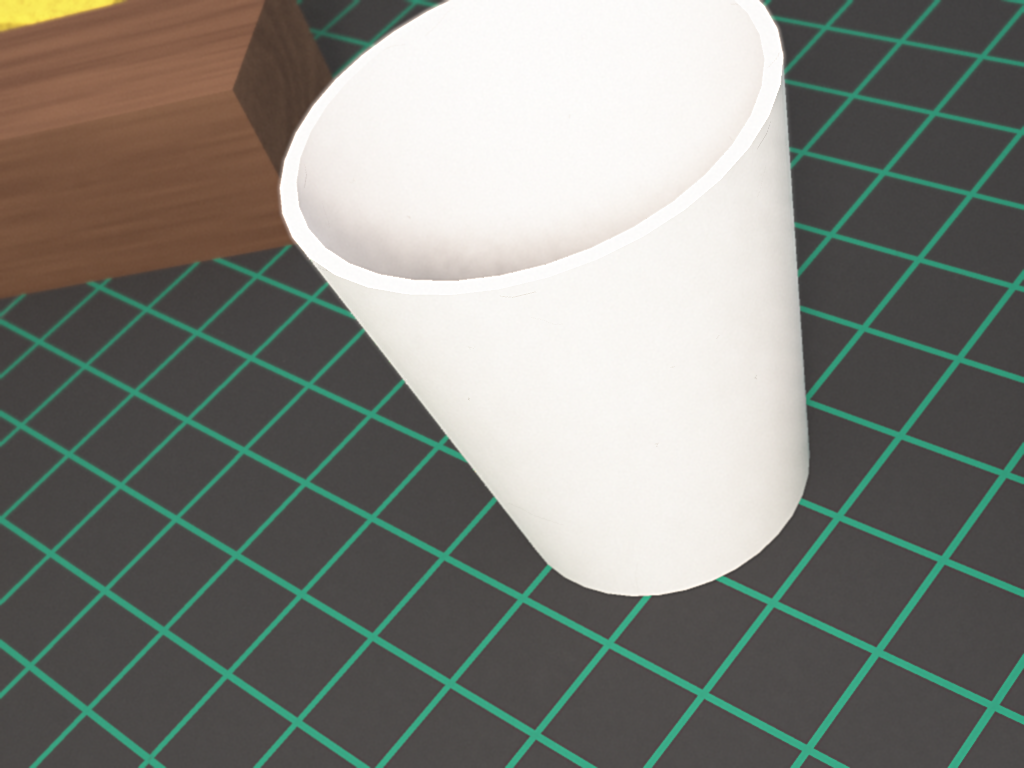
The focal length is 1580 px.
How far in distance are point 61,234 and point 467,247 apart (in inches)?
6.50

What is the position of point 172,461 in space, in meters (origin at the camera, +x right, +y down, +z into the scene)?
(-0.082, 0.019, 0.383)

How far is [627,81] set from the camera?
303mm

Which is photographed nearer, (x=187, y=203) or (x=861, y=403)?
(x=861, y=403)

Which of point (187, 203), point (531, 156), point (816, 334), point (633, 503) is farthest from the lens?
point (187, 203)

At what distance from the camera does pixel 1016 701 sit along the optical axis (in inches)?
10.66

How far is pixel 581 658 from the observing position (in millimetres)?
305

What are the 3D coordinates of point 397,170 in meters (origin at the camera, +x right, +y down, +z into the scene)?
(-0.022, -0.041, 0.302)

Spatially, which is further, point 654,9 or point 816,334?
point 816,334

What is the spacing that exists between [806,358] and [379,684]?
11.4 cm

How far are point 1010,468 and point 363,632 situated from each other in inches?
5.26

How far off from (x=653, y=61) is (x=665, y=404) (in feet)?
0.237

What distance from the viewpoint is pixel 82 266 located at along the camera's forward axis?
443mm

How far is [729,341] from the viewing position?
26.2 cm

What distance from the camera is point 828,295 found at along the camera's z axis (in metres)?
0.352

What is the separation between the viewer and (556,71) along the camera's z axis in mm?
305

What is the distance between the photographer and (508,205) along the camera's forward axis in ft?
1.048

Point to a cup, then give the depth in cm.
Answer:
(615,341), 24.8 cm
